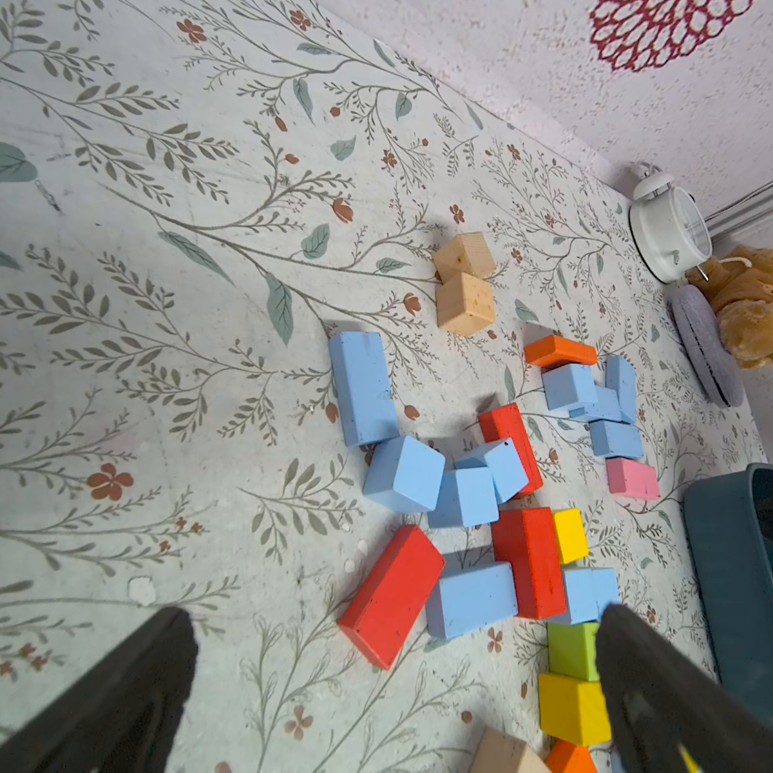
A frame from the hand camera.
forward distance from the jaw tips along the gripper's pointing direction to the red block seen at (391, 595)	8.8 cm
end effector lateral offset to the red block seen at (391, 595)	left 0.6 cm
